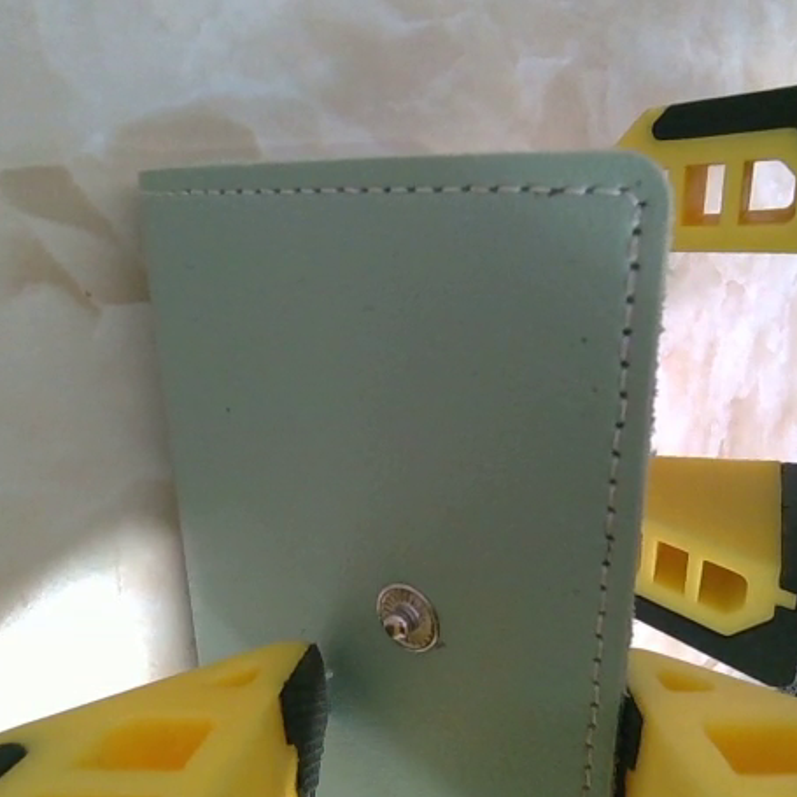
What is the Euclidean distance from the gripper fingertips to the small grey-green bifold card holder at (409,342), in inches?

1.9 in

